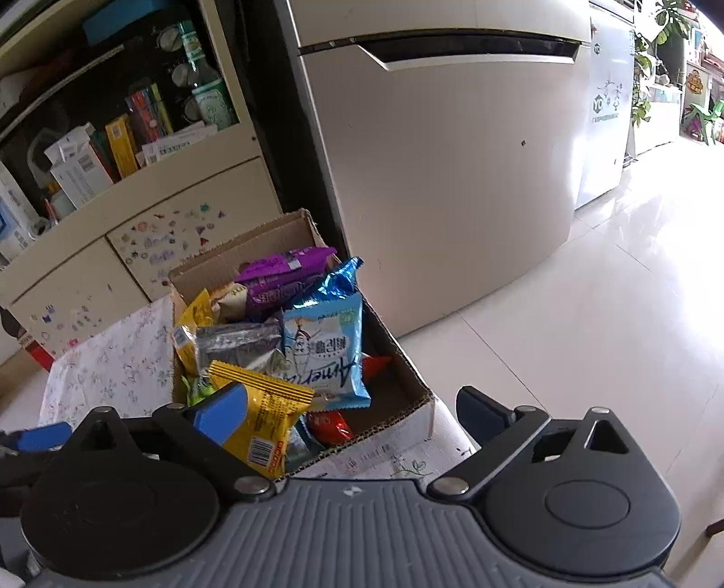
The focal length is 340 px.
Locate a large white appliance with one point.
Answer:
(453,158)

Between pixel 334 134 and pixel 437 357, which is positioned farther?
pixel 437 357

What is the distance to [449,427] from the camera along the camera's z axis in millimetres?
276

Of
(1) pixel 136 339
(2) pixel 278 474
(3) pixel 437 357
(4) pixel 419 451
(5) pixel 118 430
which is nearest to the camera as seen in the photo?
(5) pixel 118 430

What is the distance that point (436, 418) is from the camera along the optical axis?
282mm

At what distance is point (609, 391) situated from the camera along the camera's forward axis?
53.5 cm

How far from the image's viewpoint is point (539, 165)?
1.761 feet

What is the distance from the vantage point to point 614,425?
68 millimetres

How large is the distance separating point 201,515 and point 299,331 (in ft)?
0.727

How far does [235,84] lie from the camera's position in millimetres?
368

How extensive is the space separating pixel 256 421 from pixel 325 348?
80 mm

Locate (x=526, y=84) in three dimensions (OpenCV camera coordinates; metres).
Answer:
(0.282, -0.369, 0.407)

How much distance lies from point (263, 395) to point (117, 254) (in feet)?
1.342

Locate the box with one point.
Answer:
(407, 407)

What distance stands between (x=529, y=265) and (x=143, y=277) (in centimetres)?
81.5

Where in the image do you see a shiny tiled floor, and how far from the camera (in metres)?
[588, 317], 0.664 metres

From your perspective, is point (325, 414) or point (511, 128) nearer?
point (325, 414)

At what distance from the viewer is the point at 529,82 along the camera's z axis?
0.406 meters

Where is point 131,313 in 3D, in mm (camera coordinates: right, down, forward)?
(-385, 7, 494)

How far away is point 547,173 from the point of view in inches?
22.10
